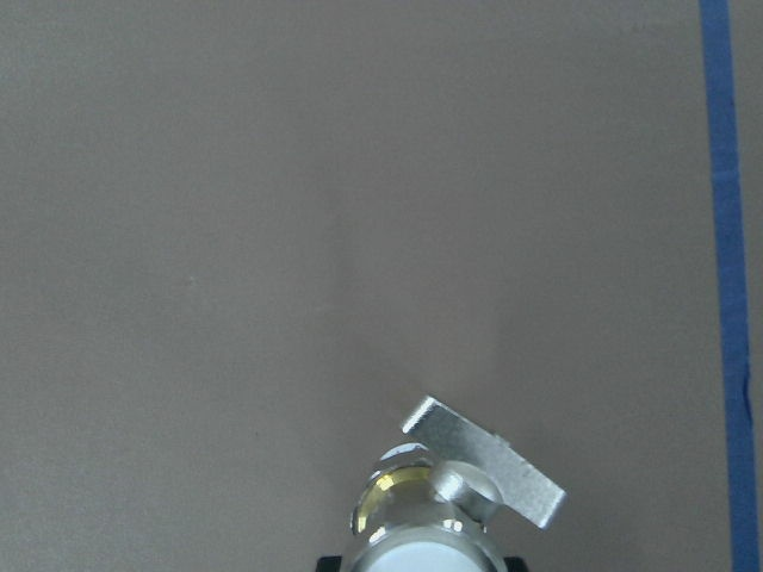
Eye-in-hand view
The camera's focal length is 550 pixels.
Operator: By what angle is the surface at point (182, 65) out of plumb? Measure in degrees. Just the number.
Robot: 90
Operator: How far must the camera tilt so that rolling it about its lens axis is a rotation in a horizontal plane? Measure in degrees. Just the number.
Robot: 3
